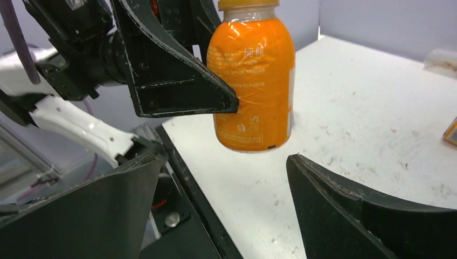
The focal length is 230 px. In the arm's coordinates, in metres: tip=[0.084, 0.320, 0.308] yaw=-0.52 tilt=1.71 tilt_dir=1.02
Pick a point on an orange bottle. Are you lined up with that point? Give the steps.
Orange bottle: pixel (251, 49)
Going straight down, the gripper lands: below the image
Offset right in the image ≈ 0.031 m
Offset up in the image ≈ 0.041 m
Image right, in the arm's axes = (cos(yaw), sin(yaw)) = (cos(-0.52), sin(-0.52)) = (0.868, -0.497)
Image up, in the arm's axes = (-sin(yaw), cos(yaw)) = (0.497, 0.868)
Move = offset right × image right + offset up × image up = 0.031 × (0.868, -0.497) + 0.041 × (0.497, 0.868) = (0.047, 0.020) m
Goal = tip + move = (0.084, 0.320) + (0.047, 0.020) = (0.131, 0.340) m
Distance to move = √(0.047² + 0.020²) = 0.051 m
Lined up (within 0.02 m)? 0.051 ≥ 0.02, so no
